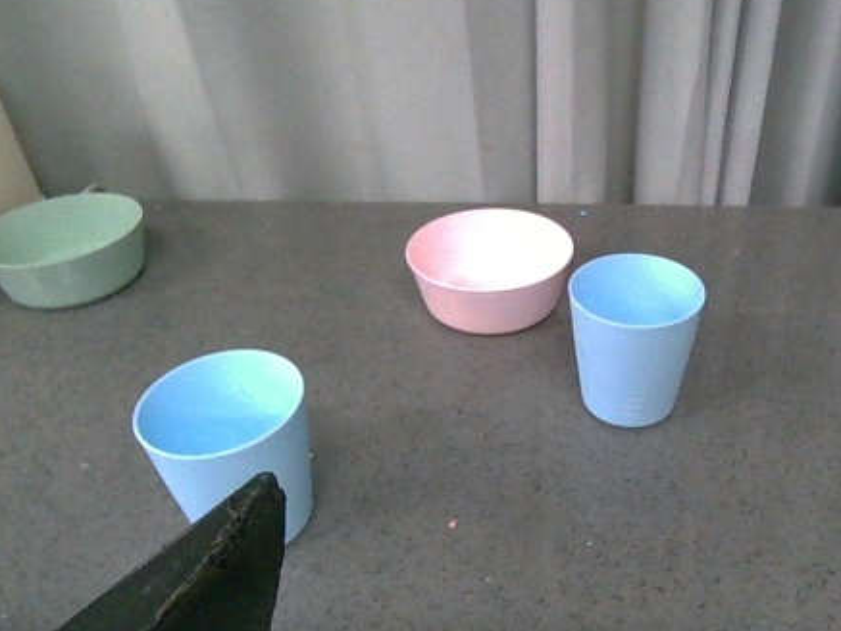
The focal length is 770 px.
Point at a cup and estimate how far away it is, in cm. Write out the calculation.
Position in the image: (636, 304)
Edge pixels: (637, 254), (637, 426)
Size in the image = 426 - 254 = 172 px
True size ≈ 10.3 cm
Distance = focal length × true size / size in the image = 770 × 10.3 / 172 = 46.1 cm
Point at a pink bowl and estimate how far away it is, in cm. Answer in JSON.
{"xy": [489, 266], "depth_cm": 60.5}
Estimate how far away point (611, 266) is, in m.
0.464
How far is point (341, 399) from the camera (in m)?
0.482
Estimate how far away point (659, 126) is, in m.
0.670
